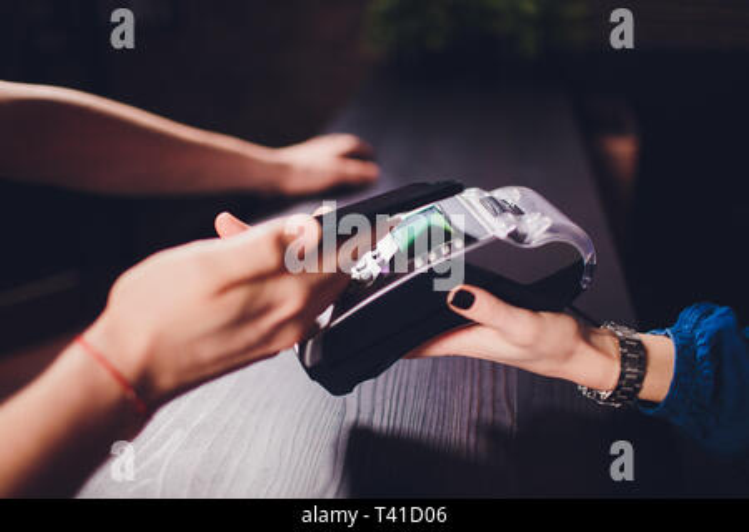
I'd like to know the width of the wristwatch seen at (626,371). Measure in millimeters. 56 mm
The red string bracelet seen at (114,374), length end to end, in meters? 0.06 m
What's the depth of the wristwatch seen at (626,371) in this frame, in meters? 0.54 m
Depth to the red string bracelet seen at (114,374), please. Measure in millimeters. 437 mm
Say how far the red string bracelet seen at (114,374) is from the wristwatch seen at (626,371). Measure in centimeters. 34 cm
